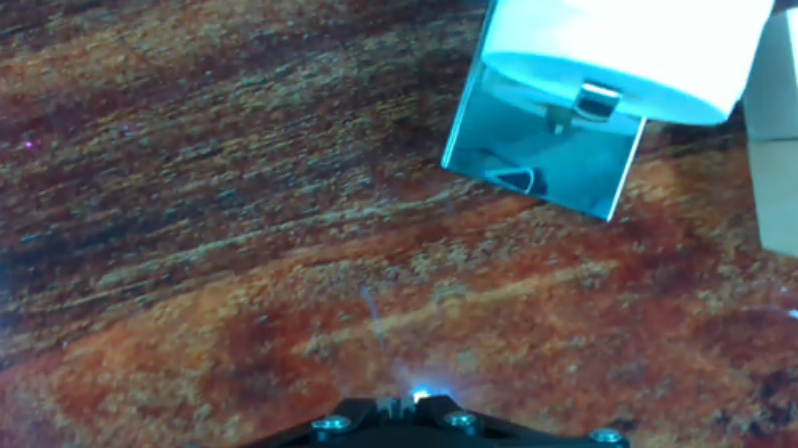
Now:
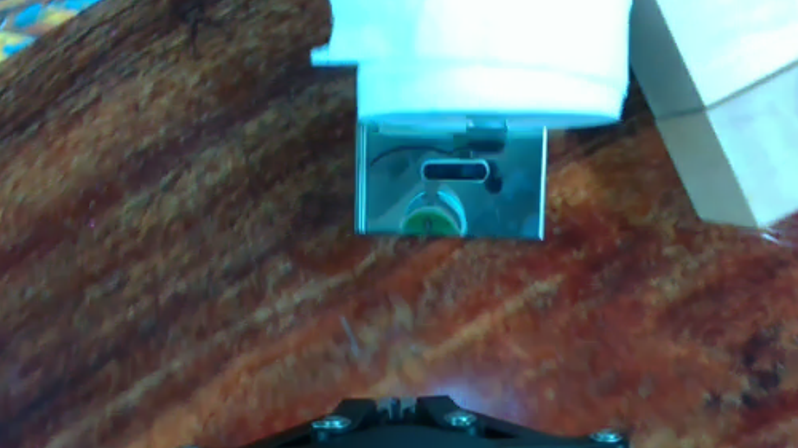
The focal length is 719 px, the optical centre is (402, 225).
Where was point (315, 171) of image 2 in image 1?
[416, 100]
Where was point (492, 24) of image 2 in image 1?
out of view
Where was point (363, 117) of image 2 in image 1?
[486, 55]
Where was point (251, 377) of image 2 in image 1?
[303, 271]
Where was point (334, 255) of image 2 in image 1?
[411, 182]
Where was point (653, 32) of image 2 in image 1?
[775, 55]
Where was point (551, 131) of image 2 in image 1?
[650, 123]
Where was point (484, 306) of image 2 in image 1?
[535, 270]
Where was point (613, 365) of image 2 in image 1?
[639, 360]
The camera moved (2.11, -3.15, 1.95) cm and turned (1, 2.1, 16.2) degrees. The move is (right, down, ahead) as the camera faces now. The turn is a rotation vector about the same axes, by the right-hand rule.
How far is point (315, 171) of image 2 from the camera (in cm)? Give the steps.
Match in image 1: (416, 100)
Lens distortion: small
Without the rotation = (416, 100) rotated by (-1, -2.1, -16.2) degrees = (356, 117)
Parallax in y = 117 - 171 = -54 px
Pixels from centre = 117 - 225 = -108 px
Depth = (focal length × move down - pixels from centre × move ahead) / parallax = (719 × (-3.15) - (-108) × 1.95) / (-54) = (-2264.85 - (-210.6)) / (-54) = -2054.25 / (-54) = 38.0 cm
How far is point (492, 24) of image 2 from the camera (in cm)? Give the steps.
Match in image 1: out of view, so can't triangulate
Depth by eye ≈ 26.2 cm
